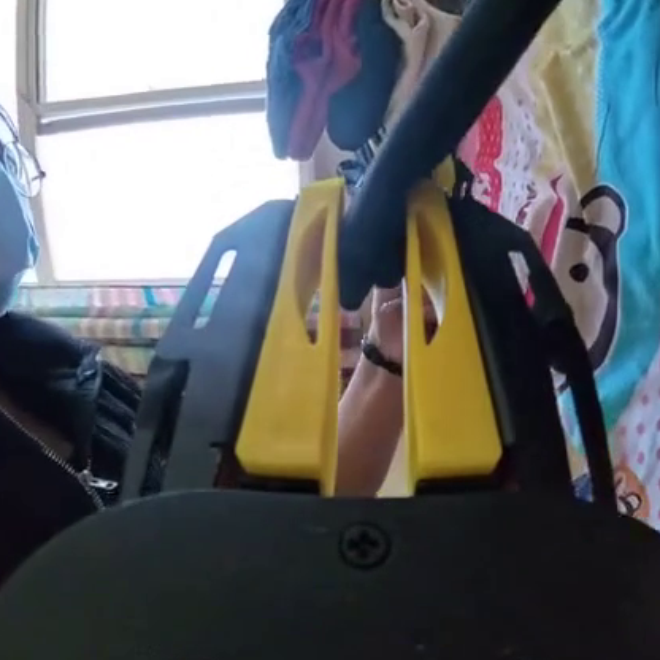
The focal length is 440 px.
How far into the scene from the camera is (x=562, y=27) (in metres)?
0.251

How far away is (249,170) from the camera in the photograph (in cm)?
149.9

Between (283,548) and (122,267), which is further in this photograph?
(122,267)

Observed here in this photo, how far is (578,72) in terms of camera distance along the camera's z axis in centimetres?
24.6

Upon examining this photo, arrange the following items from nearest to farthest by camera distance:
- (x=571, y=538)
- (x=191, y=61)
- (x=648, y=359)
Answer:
(x=571, y=538) < (x=648, y=359) < (x=191, y=61)

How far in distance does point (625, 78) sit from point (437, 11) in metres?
0.365

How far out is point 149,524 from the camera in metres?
0.056

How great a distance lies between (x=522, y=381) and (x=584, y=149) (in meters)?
0.272

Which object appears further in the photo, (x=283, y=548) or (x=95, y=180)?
(x=95, y=180)

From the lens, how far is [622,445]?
9.59 inches

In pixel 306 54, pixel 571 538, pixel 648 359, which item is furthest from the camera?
pixel 306 54

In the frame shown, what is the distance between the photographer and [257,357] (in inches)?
3.13

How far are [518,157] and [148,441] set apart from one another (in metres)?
0.421

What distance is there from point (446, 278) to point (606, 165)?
23.9 centimetres

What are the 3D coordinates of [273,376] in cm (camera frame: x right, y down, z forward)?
(-1.0, 0.8, 7.7)

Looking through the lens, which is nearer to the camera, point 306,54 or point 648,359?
point 648,359

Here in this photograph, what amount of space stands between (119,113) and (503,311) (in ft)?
5.707

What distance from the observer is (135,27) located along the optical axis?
128.7 cm

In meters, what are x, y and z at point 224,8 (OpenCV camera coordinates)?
(-0.405, -1.099, 1.267)

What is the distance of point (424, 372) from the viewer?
2.97 inches

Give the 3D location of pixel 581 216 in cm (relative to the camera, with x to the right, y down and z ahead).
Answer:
(18.1, -7.3, 28.0)

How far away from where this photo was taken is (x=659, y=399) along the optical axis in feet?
0.712

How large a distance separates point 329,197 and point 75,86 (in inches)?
71.65
